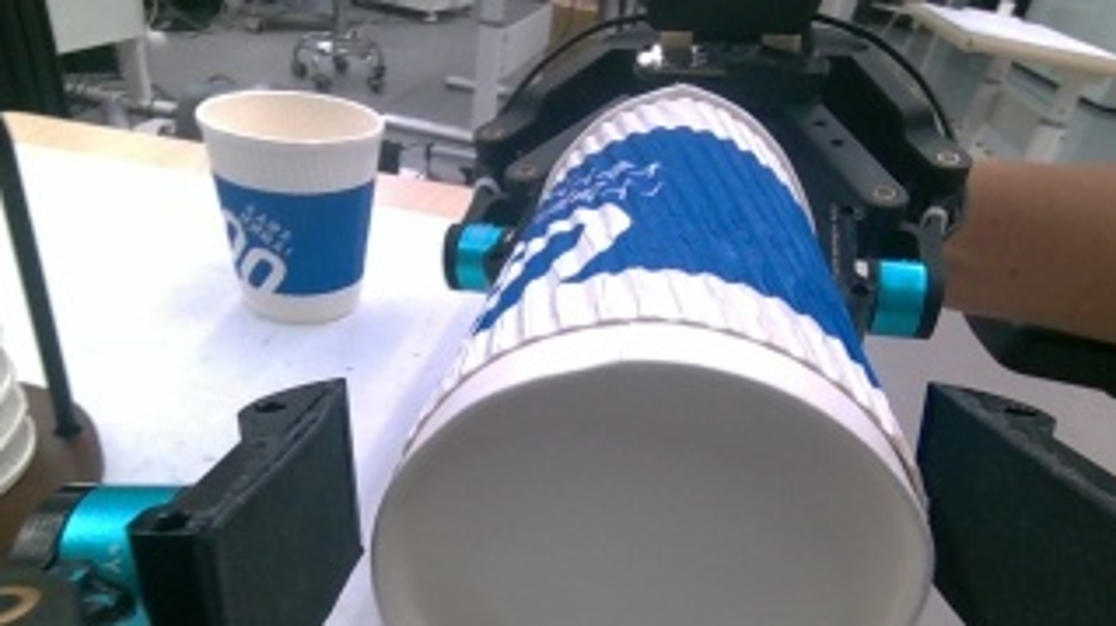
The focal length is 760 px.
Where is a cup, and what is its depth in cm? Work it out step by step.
Position in the image: (309, 253)
Opposite edges: (290, 92), (290, 319)
Size in the image = 319 - 92 = 227 px
Physical size ≈ 10.9 cm
Distance from the camera = focal length * physical size / size in the image = 760 * 10.9 / 227 = 36.5 cm
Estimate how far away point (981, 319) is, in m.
0.380
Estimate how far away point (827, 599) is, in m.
0.075
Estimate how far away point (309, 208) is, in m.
0.331
